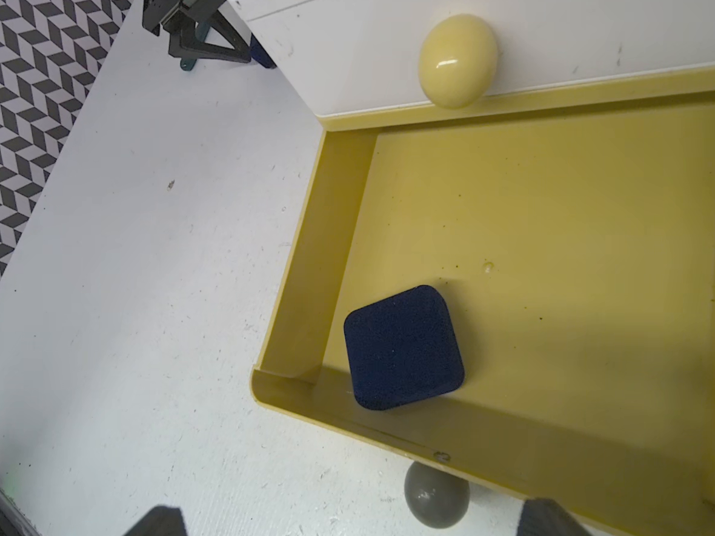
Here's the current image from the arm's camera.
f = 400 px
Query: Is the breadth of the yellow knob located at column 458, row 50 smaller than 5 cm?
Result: Yes
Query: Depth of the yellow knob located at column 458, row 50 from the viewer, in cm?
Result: Roughly 14.1 cm from the viewpoint.
